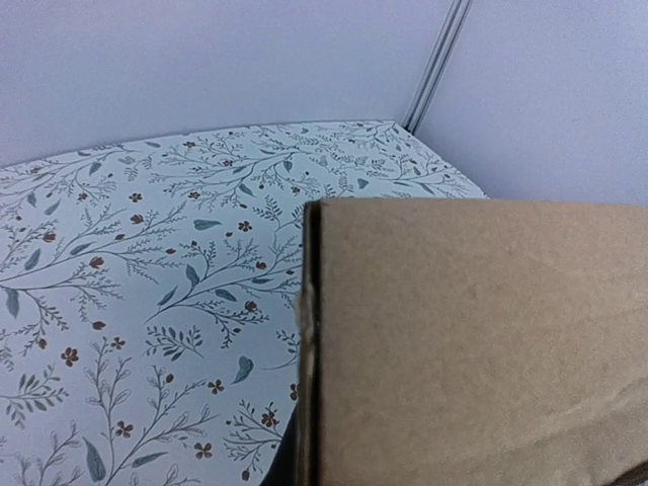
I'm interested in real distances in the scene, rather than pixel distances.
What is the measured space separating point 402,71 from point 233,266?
1.946ft

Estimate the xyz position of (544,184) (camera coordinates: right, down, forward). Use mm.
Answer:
(447, -107, 588)

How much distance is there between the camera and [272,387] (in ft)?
0.875

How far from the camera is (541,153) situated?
22.81 inches

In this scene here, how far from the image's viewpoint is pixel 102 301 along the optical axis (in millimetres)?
272

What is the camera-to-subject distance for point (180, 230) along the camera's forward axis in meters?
0.362

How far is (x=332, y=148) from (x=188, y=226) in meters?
0.313

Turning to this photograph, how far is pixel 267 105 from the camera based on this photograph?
574 mm

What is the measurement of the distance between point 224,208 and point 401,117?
22.36 inches

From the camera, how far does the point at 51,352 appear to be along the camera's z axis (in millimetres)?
220

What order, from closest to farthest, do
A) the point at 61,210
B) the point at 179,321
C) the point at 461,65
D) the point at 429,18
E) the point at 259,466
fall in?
the point at 259,466 → the point at 179,321 → the point at 61,210 → the point at 429,18 → the point at 461,65

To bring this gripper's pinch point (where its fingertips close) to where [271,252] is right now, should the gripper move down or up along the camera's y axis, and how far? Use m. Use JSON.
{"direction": "up", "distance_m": 0.037}

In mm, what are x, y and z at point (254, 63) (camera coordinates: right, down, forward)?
(-107, -281, 500)

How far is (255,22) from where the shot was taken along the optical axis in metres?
0.449

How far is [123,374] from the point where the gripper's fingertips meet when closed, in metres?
0.221

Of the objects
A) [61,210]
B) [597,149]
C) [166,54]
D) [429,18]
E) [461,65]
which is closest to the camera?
[61,210]

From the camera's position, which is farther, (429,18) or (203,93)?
(429,18)

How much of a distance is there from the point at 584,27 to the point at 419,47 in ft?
1.185

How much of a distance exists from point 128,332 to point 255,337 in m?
0.115

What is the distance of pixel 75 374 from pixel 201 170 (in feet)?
1.019

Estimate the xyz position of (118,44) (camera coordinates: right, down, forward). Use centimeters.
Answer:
(-27.0, -25.9, 35.7)

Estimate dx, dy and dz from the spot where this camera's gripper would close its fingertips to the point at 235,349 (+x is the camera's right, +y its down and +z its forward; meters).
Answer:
(-0.074, 0.044, 0.189)

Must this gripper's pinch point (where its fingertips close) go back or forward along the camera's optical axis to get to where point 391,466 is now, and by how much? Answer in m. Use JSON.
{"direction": "back", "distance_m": 0.045}

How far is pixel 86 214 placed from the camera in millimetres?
337

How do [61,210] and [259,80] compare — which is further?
[259,80]

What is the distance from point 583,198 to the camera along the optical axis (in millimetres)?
524

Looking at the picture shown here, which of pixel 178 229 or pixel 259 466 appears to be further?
pixel 178 229
